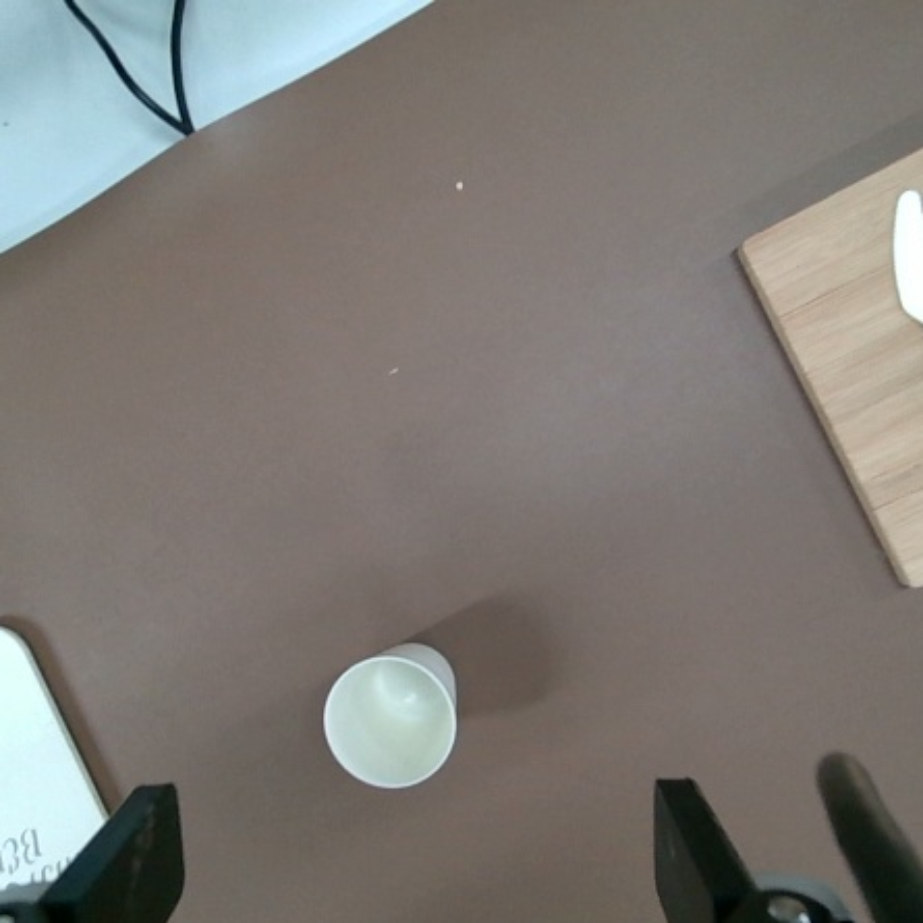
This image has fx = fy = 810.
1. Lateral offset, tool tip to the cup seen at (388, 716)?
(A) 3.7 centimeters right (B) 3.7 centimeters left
B
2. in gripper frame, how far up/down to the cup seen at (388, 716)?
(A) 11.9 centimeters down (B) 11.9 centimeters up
A
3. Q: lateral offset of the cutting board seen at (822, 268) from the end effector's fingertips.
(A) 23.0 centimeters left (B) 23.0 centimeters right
B
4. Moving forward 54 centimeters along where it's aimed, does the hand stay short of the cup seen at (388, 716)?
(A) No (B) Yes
A
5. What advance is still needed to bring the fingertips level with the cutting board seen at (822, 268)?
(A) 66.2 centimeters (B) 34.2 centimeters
B
